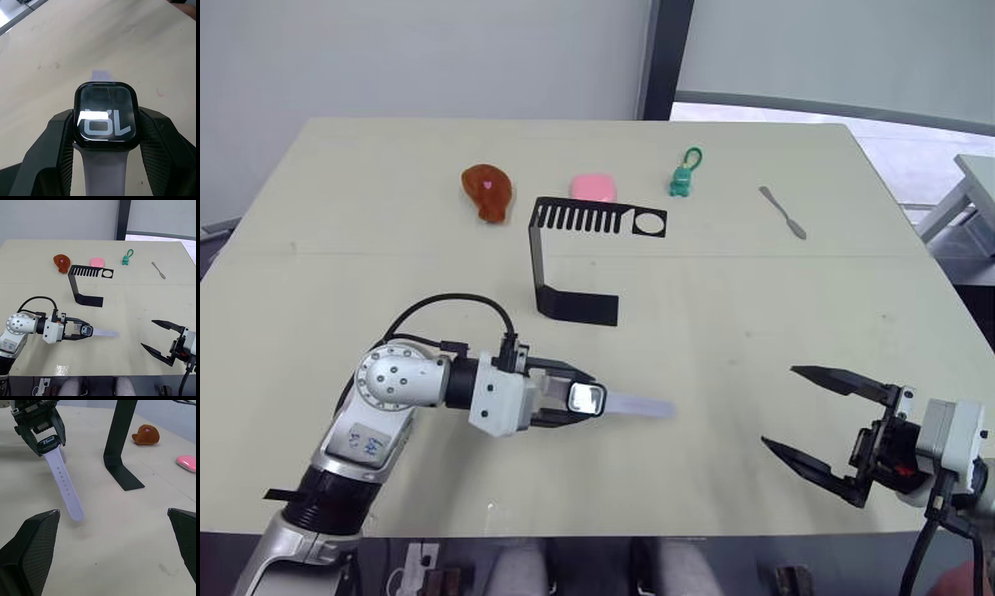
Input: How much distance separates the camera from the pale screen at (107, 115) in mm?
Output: Roughly 88 mm.
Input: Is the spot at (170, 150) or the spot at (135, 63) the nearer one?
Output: The spot at (170, 150).
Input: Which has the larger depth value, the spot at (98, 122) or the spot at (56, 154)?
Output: The spot at (98, 122).
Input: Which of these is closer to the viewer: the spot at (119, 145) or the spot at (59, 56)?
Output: The spot at (119, 145).
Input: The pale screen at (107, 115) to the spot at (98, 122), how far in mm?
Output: Roughly 6 mm.
